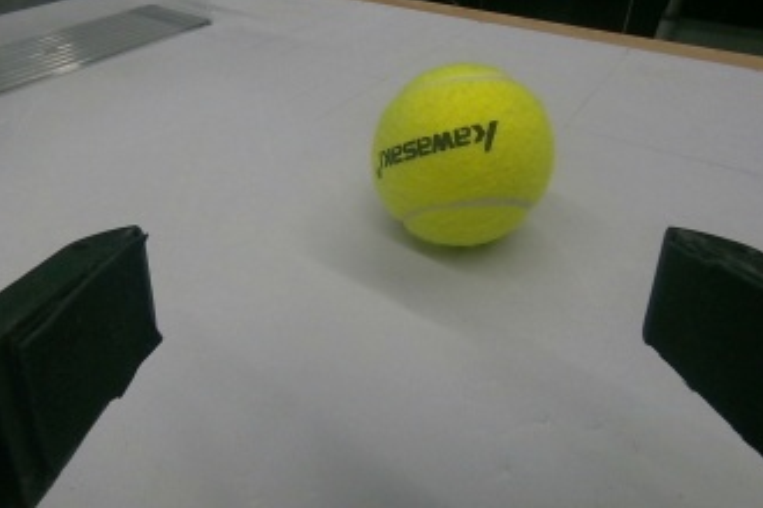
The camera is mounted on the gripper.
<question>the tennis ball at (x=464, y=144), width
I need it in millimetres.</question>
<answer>60 mm</answer>
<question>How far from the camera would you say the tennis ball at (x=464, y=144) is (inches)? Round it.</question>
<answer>6 in</answer>
